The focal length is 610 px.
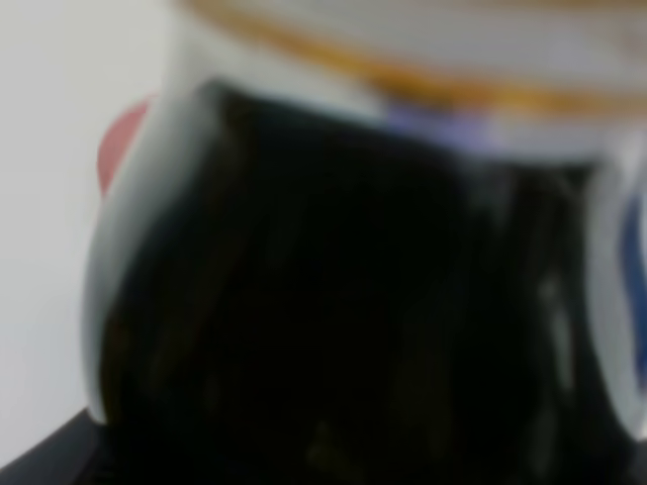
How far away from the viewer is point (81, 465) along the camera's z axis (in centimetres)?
10.0
